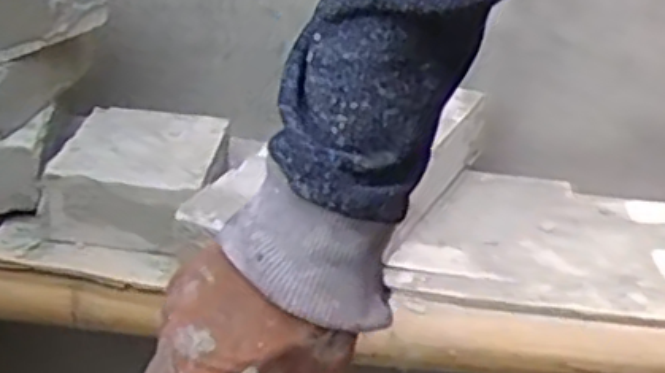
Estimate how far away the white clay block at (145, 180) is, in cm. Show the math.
Endpoints: (44, 168), (225, 168)
Actual size ≈ 24.8 cm
Size in the image = 225 - 44 = 181 px
Focal length ≈ 910 px
Depth = focal length · actual size / size in the image = 910 · 24.8 / 181 = 124.7 cm
